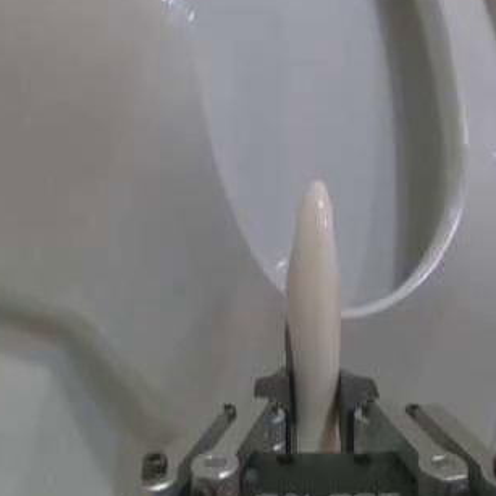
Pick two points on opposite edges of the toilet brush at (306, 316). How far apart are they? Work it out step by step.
True size: about 1.9 cm
Opposite edges: (286, 316), (340, 316)
Size in pixels = 340 - 286 = 54 px
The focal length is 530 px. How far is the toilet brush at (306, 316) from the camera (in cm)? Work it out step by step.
Depth = focal length * true size / size in pixels = 530 * 1.9 / 54 = 18.6 cm
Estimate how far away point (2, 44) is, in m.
0.205
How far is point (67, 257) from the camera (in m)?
0.226
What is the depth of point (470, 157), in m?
0.366
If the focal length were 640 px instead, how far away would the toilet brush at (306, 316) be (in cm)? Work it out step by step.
Depth = focal length * true size / size in pixels = 640 * 1.9 / 54 = 22.5 cm
